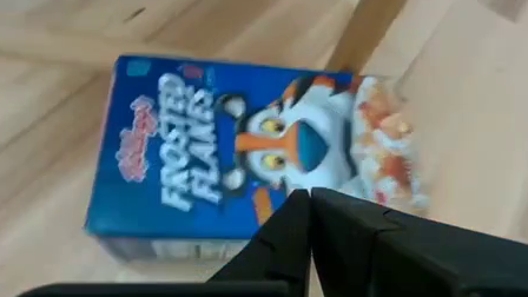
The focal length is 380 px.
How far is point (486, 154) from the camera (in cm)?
22.1
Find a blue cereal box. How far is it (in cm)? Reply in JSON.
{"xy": [229, 134], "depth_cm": 14.1}
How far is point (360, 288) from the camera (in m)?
0.061
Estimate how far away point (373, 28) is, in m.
0.153
